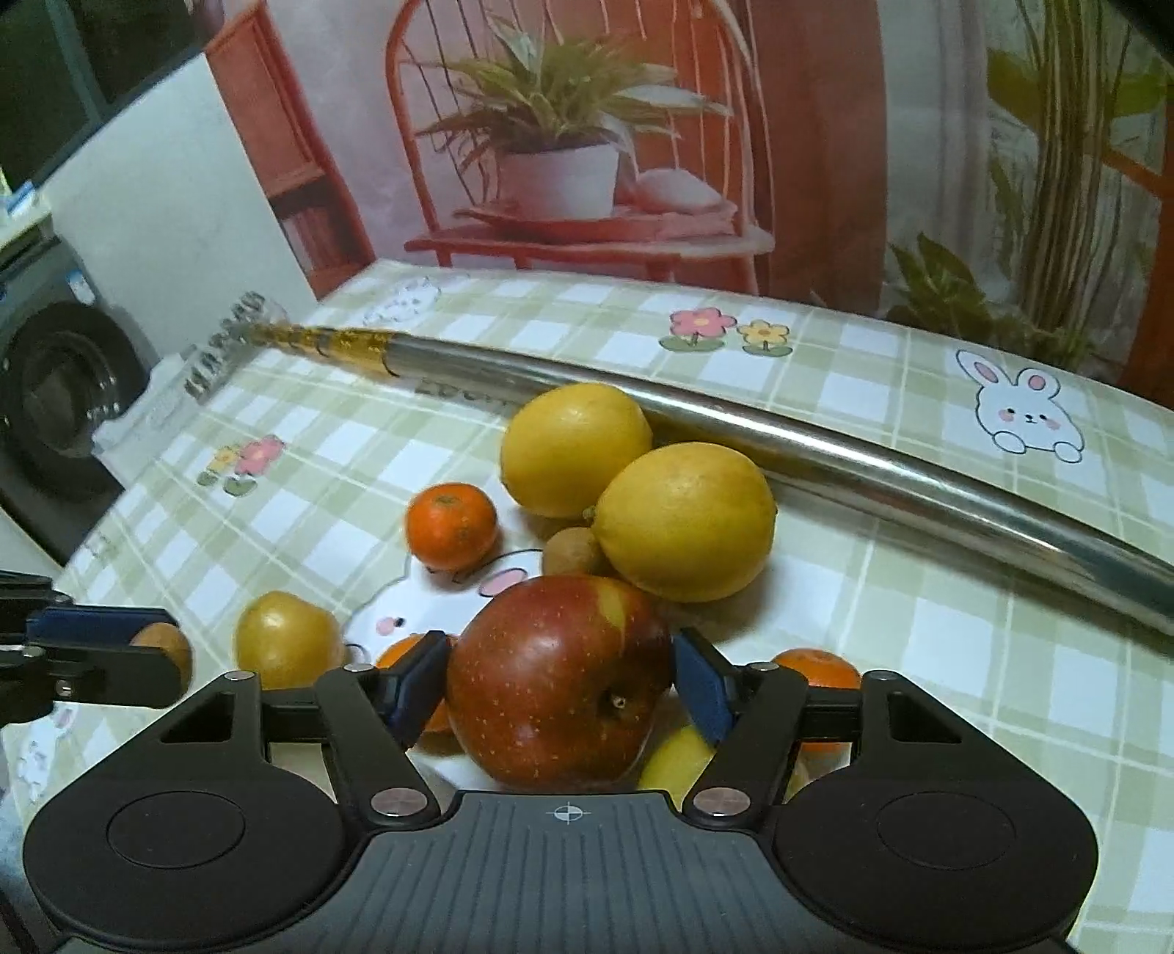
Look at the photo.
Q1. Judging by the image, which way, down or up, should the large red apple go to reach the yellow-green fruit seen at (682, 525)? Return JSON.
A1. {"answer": "up"}

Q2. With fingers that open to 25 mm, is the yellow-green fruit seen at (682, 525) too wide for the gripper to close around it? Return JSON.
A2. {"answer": true}

